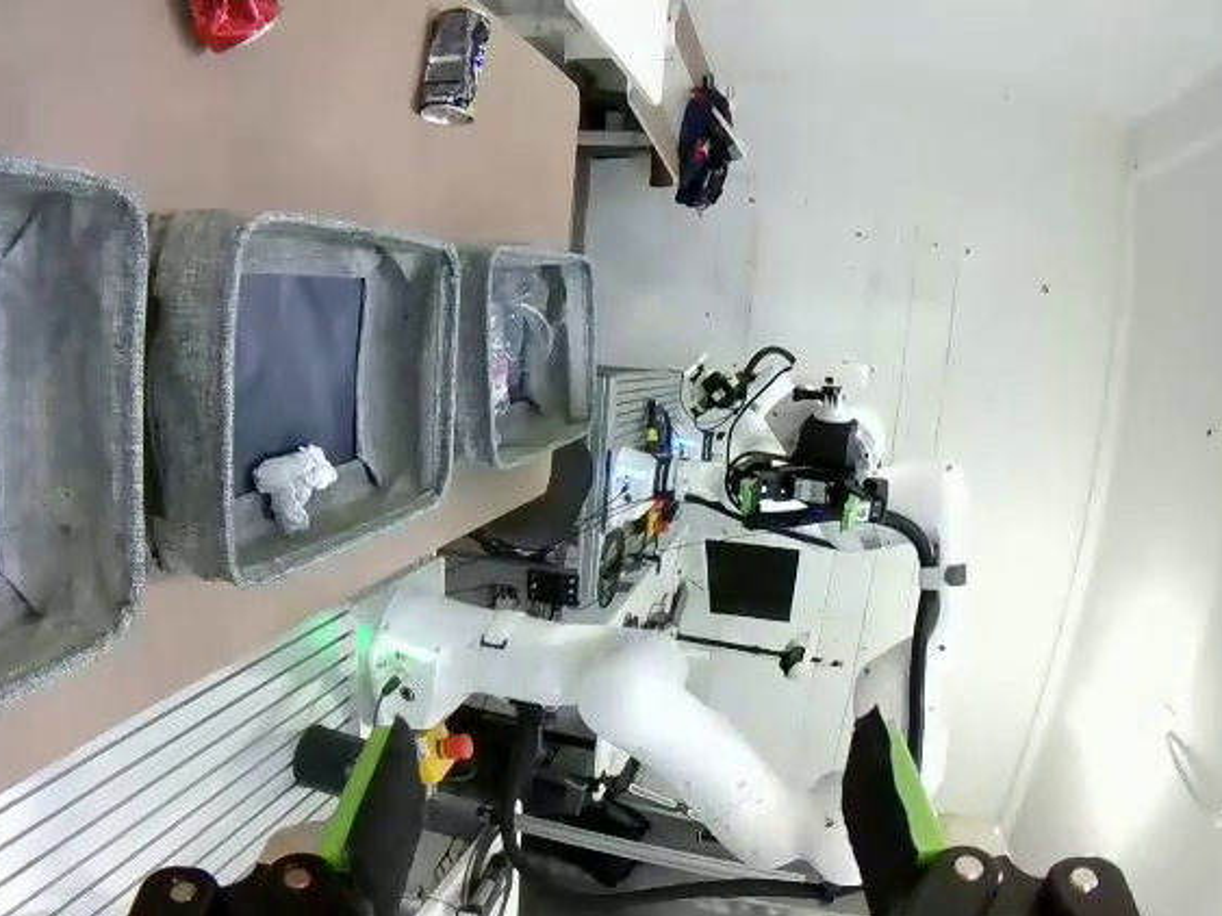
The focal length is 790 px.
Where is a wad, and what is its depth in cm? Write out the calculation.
Location: (294, 476)
Endpoints: (267, 505), (333, 466)
Size in the image = √((333 − 267)² + (505 − 466)²) = 77 px
True size ≈ 5.6 cm
Distance from the camera = focal length × true size / size in the image = 790 × 5.6 / 77 = 57.5 cm
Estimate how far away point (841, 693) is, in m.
3.623
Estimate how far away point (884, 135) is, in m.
3.006
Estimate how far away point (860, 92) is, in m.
2.976
